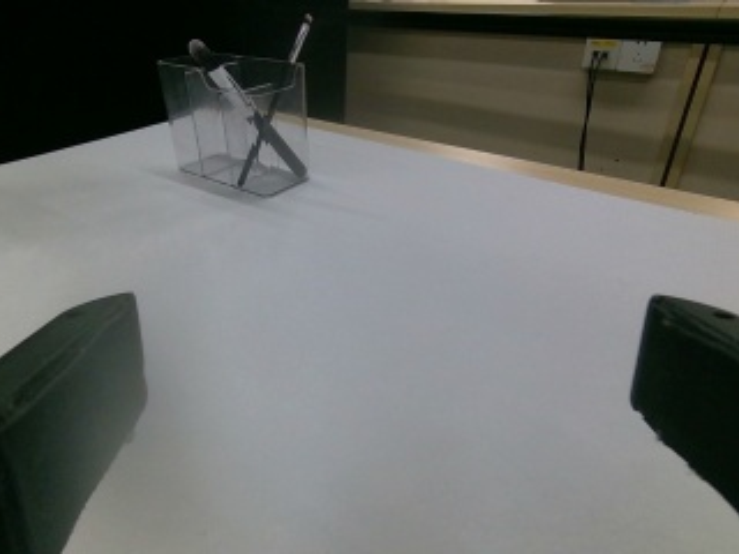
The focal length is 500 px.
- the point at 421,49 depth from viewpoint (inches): 61.7
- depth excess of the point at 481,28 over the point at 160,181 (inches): 28.1
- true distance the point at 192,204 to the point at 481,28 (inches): 39.6
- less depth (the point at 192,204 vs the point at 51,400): point at 51,400
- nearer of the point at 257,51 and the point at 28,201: point at 28,201
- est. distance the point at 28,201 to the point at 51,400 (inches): 17.8
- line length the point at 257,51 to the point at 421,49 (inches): 25.6
